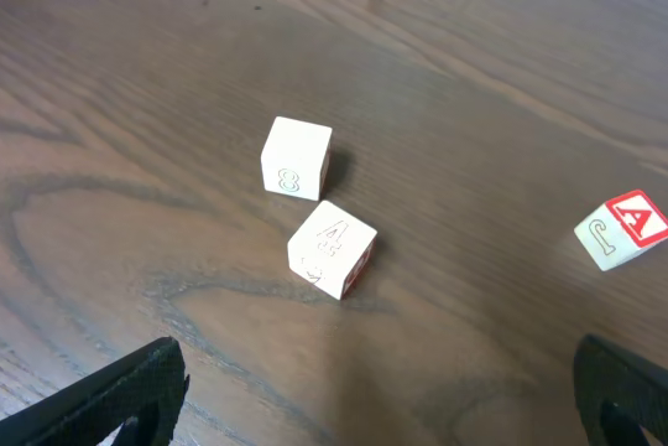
I need to center on the block near 624,228. Shift left or right? right
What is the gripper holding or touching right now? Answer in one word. Nothing
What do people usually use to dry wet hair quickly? A hair dryer
Along the tool's pointing axis, how far past the tip is the block near 624,228? 11.7 centimeters
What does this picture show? Three small, mostly white blocks with letters or numbers on them sit on a dark wooden surface, with two black gripper fingers at the bottom edges of the view.
